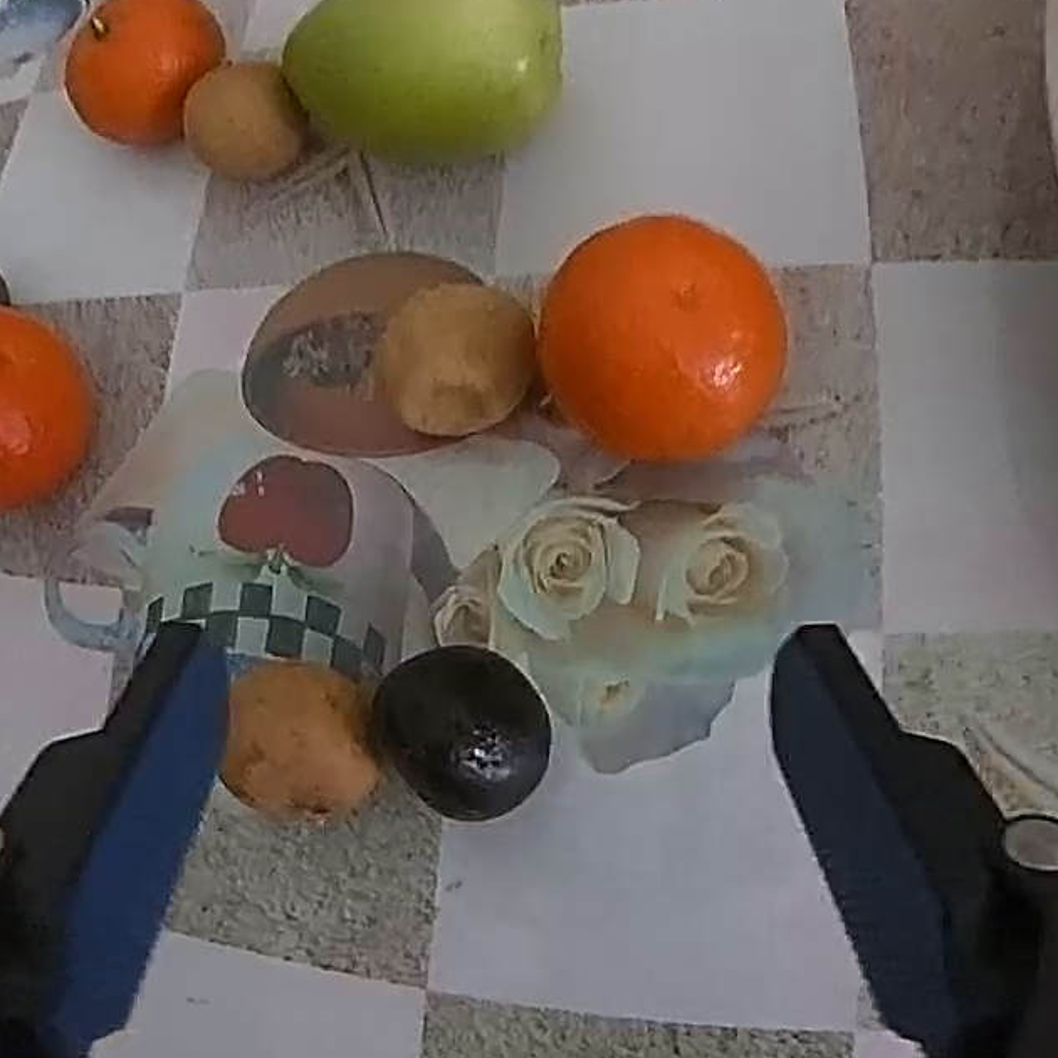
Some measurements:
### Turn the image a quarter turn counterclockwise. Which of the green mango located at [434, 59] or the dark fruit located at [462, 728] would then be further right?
the dark fruit

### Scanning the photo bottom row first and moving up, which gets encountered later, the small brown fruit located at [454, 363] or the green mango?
the green mango

